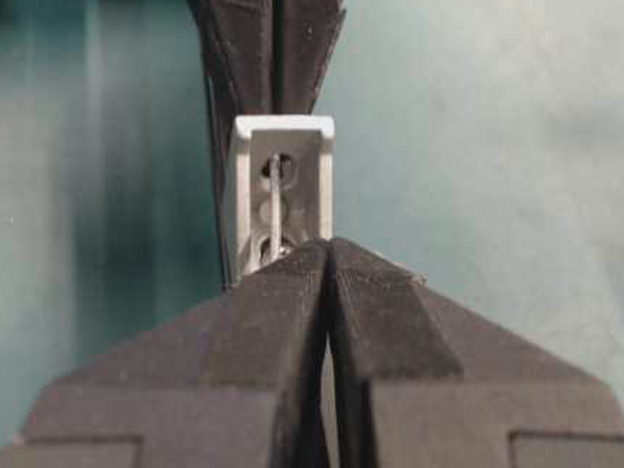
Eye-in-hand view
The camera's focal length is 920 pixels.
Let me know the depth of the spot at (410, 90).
Looks like 283mm.
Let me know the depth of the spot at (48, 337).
Looks like 129mm.
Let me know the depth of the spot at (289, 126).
Looks like 172mm.
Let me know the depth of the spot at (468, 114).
Looks like 280mm.
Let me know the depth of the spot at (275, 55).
Looks like 182mm.
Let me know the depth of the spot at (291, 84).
Looks like 181mm.
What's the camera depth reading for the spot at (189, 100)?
263mm.
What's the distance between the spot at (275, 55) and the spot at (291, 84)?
That's roughly 7mm.
